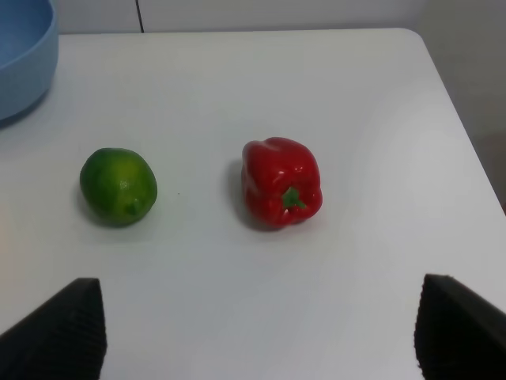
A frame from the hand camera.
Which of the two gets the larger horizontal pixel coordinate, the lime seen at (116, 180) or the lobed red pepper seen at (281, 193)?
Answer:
the lobed red pepper
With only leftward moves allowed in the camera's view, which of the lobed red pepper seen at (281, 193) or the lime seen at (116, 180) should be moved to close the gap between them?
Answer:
the lobed red pepper
